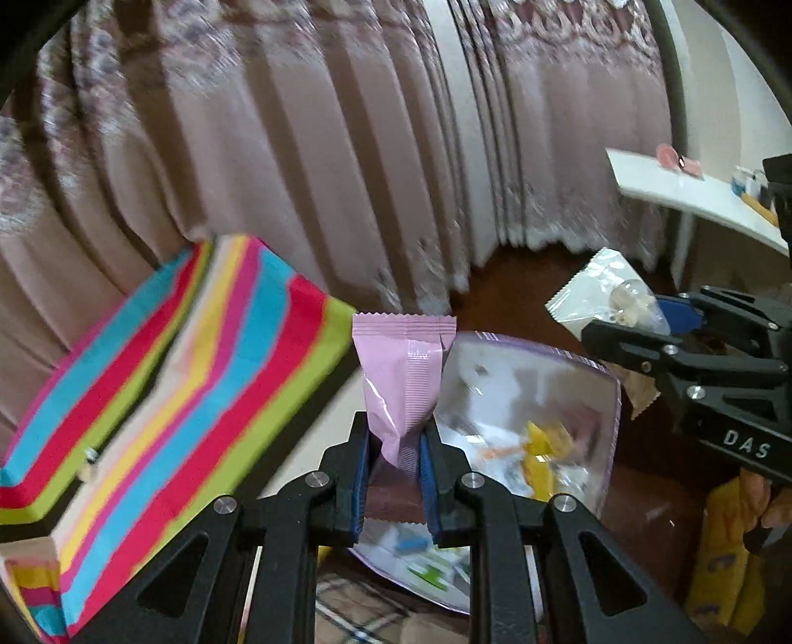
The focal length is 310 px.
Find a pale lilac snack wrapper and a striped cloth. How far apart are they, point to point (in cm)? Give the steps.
Pale lilac snack wrapper: at (400, 349), depth ≈ 10.4 cm
Striped cloth: at (207, 360), depth ≈ 44.0 cm
Difference across the image ≈ 30.9 cm
Depth difference = 44.0 − 10.4 = 33.6 cm
Distance = √(difference across the image² + depth difference²) = √(30.9² + 33.6²) = 45.6 cm
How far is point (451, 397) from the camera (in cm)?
45.2
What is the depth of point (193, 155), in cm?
41.5
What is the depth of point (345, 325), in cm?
40.1
